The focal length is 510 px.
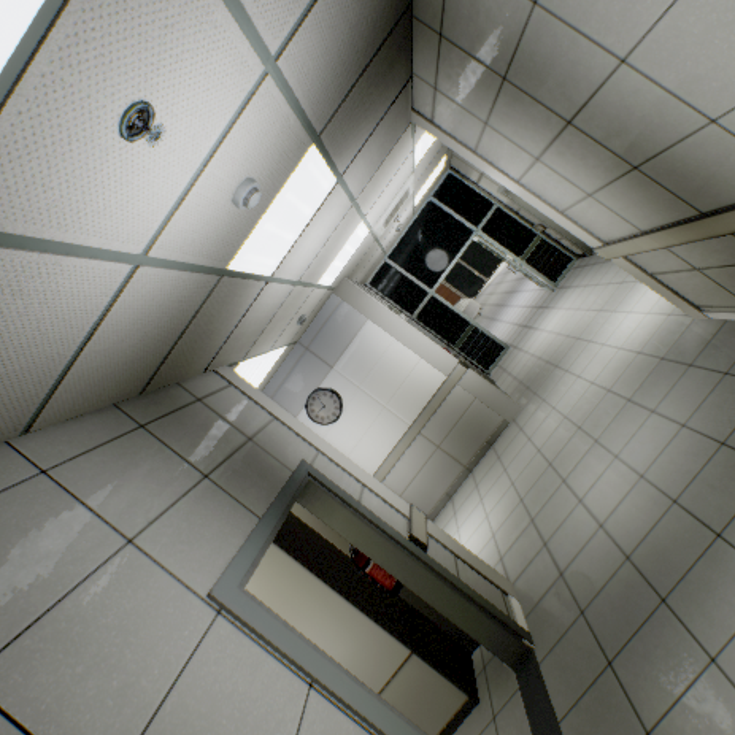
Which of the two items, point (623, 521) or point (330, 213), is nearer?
point (623, 521)

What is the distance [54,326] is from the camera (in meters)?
1.95

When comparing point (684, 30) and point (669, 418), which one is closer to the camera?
point (684, 30)

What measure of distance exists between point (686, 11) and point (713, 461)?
2.80 meters

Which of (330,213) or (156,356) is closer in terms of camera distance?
(156,356)

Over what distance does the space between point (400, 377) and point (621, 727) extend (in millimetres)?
5246

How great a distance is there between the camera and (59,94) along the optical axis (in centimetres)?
125

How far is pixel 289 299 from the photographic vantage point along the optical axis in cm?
532

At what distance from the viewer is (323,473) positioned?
4124 mm

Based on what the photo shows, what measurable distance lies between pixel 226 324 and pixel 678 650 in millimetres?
3465

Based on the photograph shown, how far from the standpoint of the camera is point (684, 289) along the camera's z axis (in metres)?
4.39

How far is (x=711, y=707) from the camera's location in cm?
255

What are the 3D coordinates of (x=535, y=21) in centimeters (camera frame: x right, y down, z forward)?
(82, -169, 234)

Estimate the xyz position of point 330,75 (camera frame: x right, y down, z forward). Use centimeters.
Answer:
(-20, -156, 256)

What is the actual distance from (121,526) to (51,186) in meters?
1.50

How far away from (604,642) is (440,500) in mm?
4594

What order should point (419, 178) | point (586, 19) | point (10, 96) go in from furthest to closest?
point (419, 178) → point (586, 19) → point (10, 96)

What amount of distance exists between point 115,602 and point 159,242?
4.75ft

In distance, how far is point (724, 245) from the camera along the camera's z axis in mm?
3220

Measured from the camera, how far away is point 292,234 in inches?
152

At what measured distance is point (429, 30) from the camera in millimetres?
3055

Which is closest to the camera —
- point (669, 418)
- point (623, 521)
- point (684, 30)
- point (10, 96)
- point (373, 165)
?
point (10, 96)

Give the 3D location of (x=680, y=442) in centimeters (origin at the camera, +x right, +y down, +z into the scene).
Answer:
(233, 53, 392)
